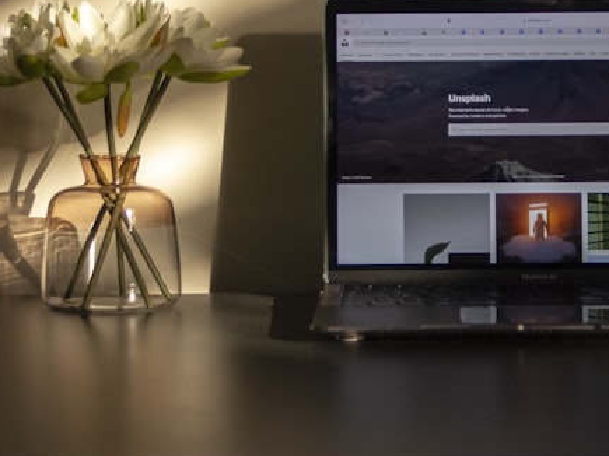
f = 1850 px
### Estimate how far from the lens the laptop display bezel is.
1.32 metres

### dist the laptop at (538, 168) to the laptop keyboard at (546, 293)?
0.09 metres

### What's the camera's distance to the laptop keyboard?
1.28 metres

### Estimate depth: the glass vase at (111, 242).
1.30 metres

### Estimate the distance from the camera to the laptop at (538, 168).
1.31 metres

### What's the as-the-crow-flies distance from the laptop display bezel at (550, 7) to the glass vase at (111, 242)?
0.35 metres

### distance from camera to the surface at (396, 326)?
1.19 metres

### Can you tell how far the surface at (347, 213) is from the camera?
1.30 metres

